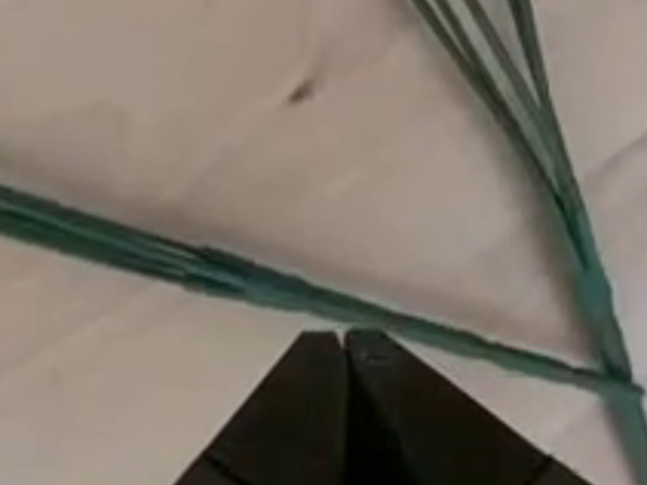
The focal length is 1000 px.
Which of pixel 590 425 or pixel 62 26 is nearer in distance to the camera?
pixel 62 26

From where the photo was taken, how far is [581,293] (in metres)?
0.221

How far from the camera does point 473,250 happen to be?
213 mm

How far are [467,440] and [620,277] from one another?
0.156 metres

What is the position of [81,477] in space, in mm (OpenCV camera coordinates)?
(-52, 50, 210)

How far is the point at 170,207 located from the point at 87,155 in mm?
19

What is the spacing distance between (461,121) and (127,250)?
72 millimetres

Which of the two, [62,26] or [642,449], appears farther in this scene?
[642,449]

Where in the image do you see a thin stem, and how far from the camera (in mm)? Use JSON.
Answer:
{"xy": [148, 256], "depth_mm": 196}

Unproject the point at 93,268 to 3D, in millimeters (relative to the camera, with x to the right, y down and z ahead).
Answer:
(-46, 5, 196)

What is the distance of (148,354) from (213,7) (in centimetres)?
7.2

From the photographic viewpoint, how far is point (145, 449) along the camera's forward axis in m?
0.212

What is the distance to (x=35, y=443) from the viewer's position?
8.09 inches

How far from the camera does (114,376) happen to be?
20.5 centimetres

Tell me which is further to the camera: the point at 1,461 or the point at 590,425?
the point at 590,425

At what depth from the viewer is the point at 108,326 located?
201 millimetres

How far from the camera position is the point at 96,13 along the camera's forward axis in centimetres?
18.0

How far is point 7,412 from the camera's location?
0.202 m
